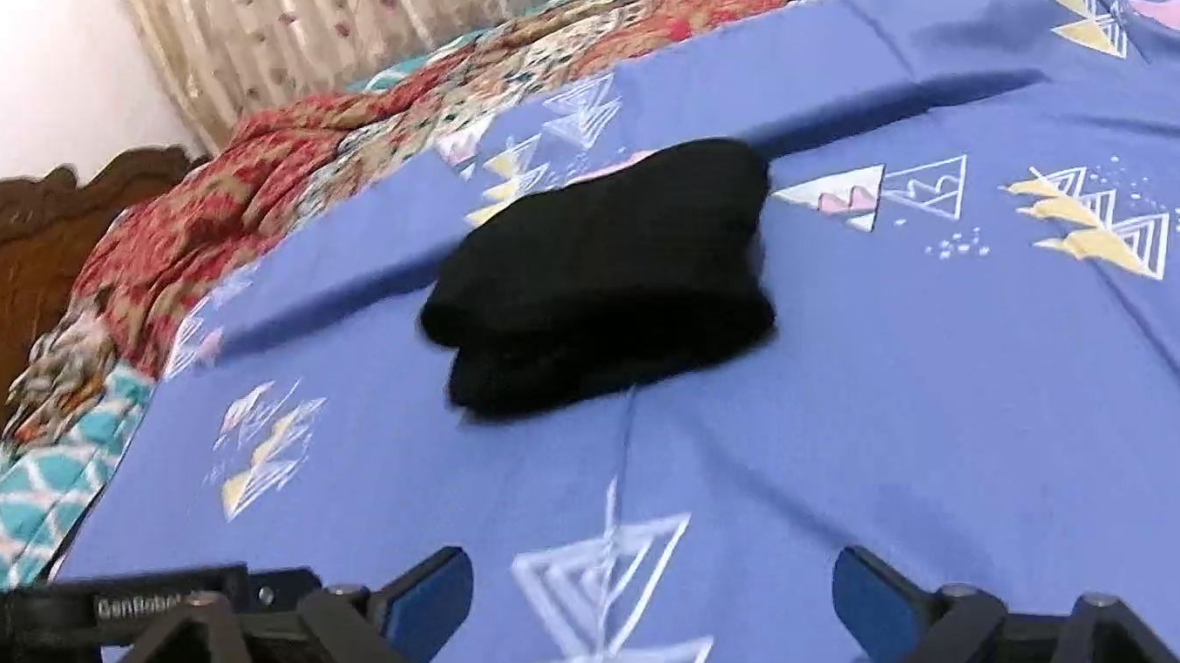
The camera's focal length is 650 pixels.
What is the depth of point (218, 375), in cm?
69.2
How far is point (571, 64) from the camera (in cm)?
62.7
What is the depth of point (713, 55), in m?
0.55
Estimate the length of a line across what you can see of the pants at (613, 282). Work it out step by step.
True size ≈ 19.7 cm
Endpoints: (431, 343), (759, 234)
Size in pixels = √((759 − 431)² + (343 − 234)²) = 346 px
